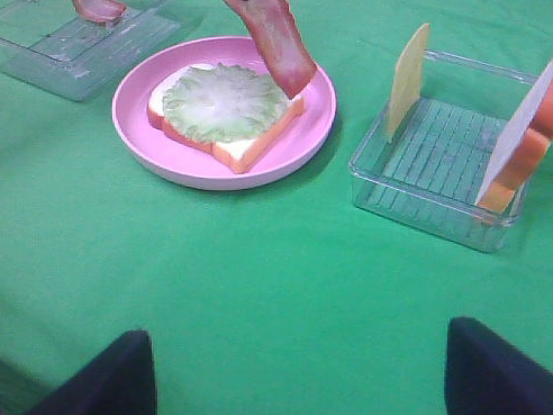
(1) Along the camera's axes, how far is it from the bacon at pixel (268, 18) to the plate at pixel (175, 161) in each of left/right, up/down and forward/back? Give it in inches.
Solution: left by 3.3, down by 4.1 and forward by 2.5
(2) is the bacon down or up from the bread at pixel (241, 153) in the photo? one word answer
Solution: up
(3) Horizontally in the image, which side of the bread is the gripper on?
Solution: right
